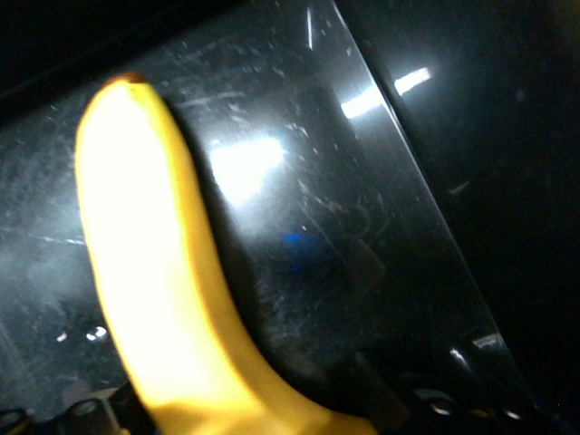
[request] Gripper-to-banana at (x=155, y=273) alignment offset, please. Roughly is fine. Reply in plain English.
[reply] The end effector points straight at the banana at (x=155, y=273) after shifting 38 mm to the left and 48 mm up.
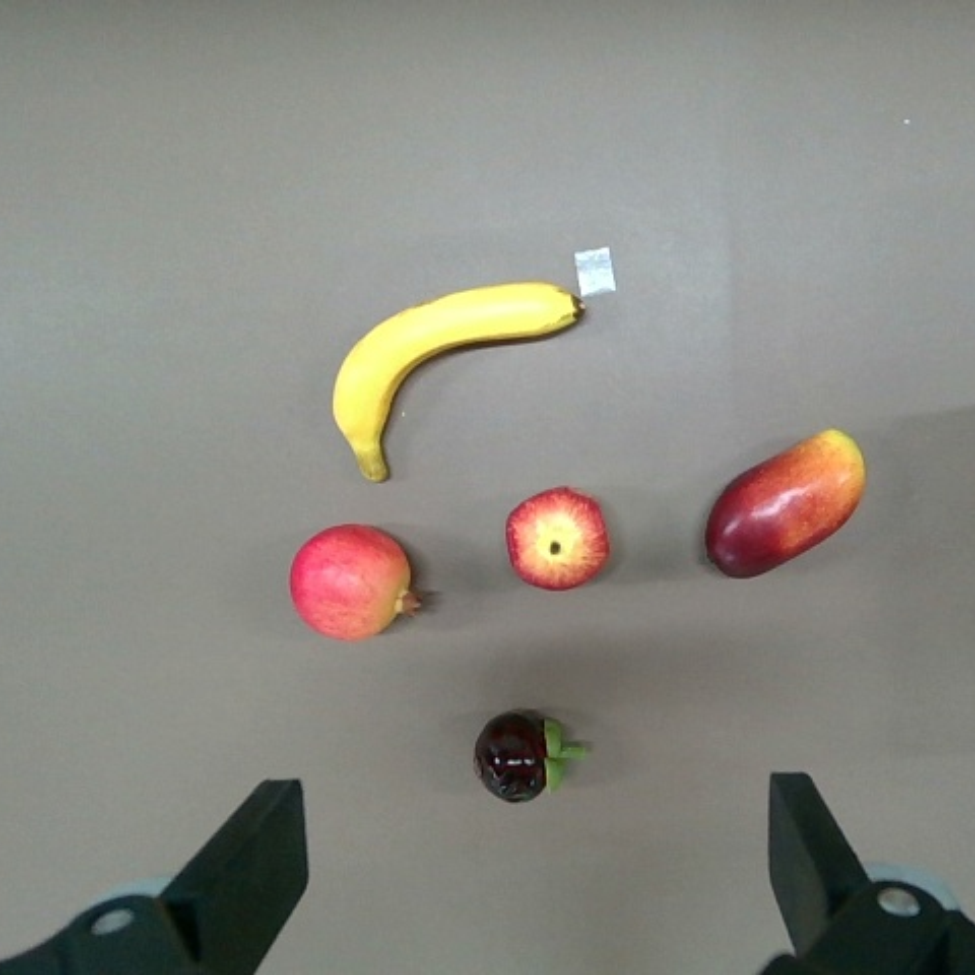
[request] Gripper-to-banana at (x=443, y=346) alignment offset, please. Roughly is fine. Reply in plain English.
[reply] The end effector points straight at the banana at (x=443, y=346) after shifting 88 mm to the left and 130 mm up.
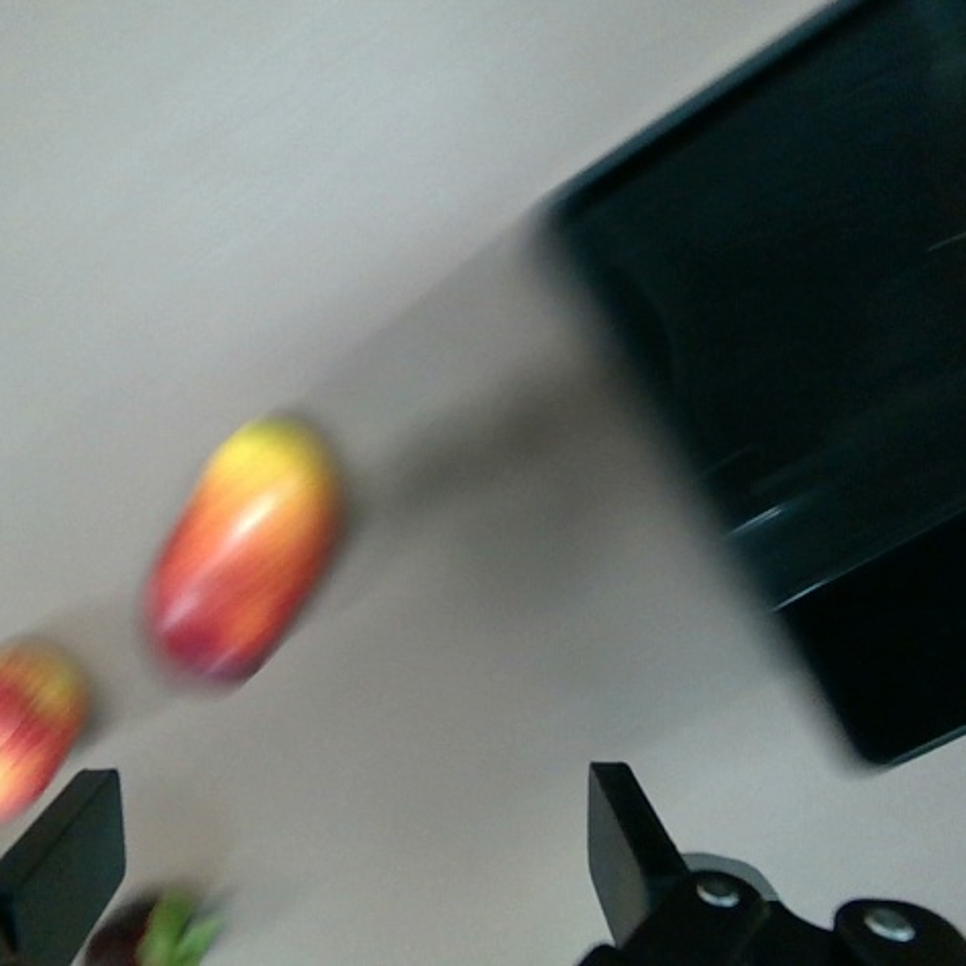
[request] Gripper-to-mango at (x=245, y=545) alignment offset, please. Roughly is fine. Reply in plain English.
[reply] The end effector points straight at the mango at (x=245, y=545) after shifting 54 mm to the left and 26 mm up.
